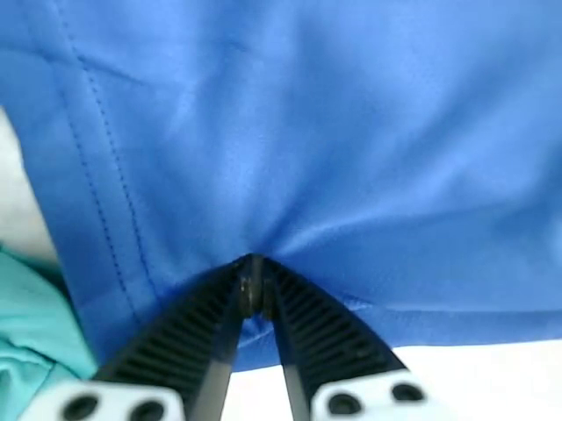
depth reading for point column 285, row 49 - 4 inches
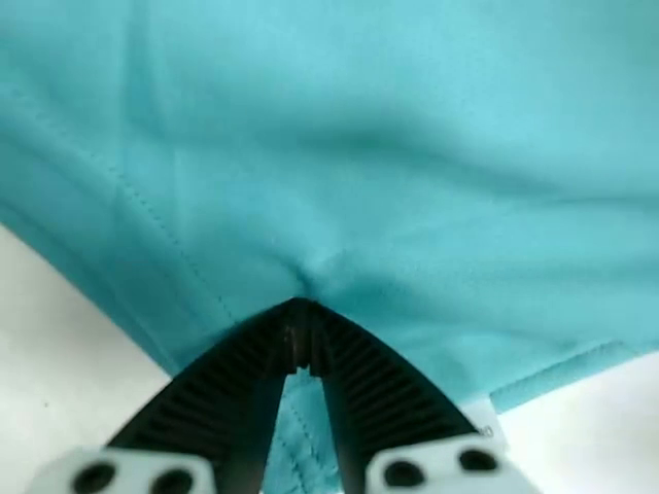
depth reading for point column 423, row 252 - 5 inches
